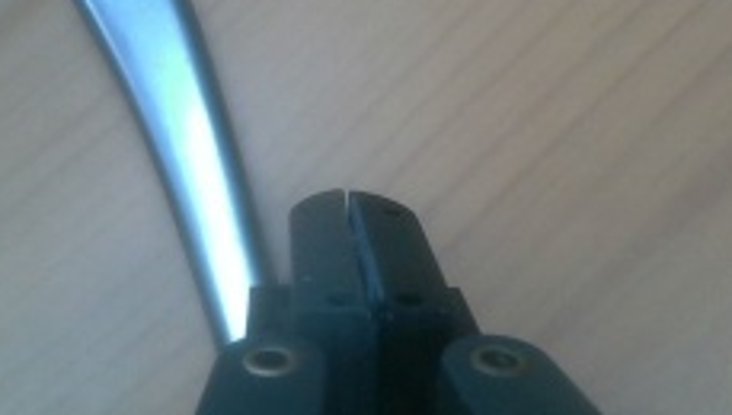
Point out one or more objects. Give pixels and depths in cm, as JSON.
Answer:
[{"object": "spoon handle", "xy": [167, 129], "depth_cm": 11.3}]

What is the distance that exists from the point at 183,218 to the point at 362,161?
3.2cm

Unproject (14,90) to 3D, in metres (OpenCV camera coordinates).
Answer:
(-0.060, -0.020, 0.112)

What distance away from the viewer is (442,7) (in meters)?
0.131

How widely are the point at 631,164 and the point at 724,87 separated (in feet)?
0.082

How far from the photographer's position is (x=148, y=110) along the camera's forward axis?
113 millimetres

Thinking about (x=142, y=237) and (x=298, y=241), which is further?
(x=142, y=237)

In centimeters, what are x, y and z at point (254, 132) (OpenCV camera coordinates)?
(-1.9, -1.3, 11.8)

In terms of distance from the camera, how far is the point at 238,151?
0.382 feet

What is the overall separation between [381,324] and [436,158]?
0.052 m

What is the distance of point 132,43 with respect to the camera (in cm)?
11.5

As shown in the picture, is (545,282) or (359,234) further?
(545,282)

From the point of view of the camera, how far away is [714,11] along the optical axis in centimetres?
14.1

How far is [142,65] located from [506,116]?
65 mm

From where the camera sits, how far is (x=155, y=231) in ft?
0.364

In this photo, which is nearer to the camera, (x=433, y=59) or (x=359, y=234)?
(x=359, y=234)

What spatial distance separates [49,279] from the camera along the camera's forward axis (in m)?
0.106

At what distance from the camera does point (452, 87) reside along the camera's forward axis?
12.7cm
